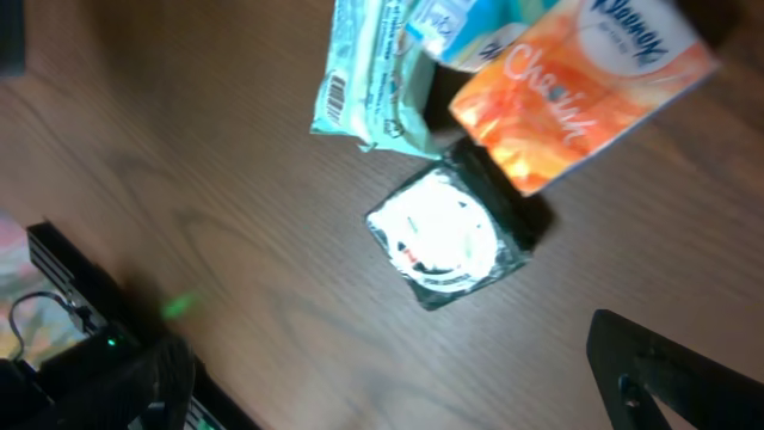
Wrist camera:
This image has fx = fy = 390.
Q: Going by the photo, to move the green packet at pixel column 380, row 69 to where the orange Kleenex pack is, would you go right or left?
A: Right.
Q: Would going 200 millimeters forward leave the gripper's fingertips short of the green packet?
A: Nope.
